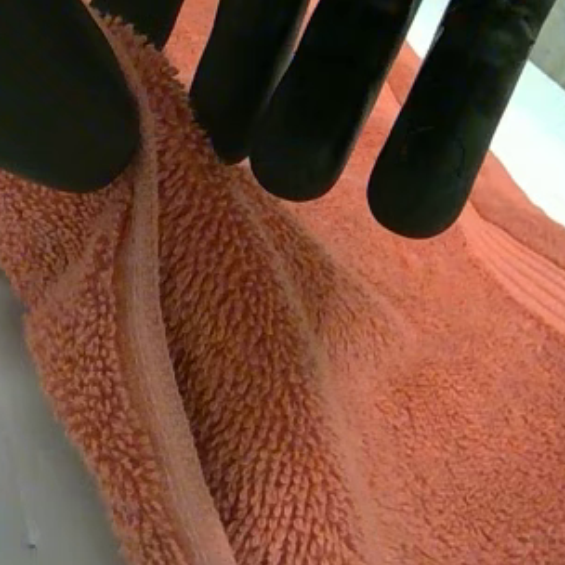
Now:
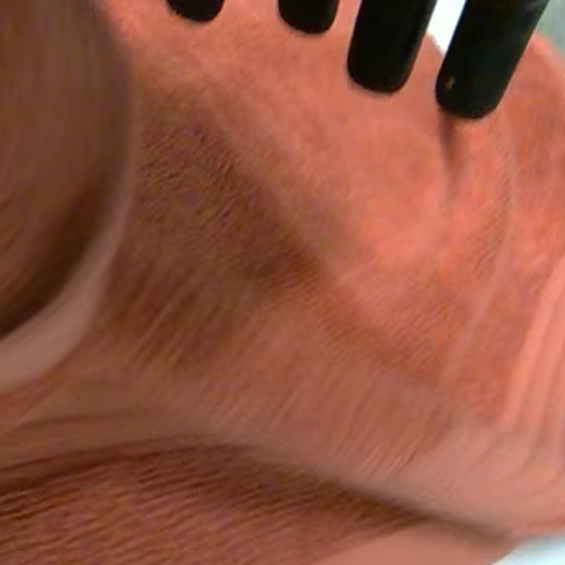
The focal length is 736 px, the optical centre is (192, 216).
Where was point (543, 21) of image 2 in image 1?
out of view
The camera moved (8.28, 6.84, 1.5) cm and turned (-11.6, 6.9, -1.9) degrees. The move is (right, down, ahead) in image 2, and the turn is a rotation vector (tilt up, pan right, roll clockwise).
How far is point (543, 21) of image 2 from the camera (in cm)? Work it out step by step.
Same point in image 1: out of view, so can't triangulate
Depth by eye ≈ 57.6 cm
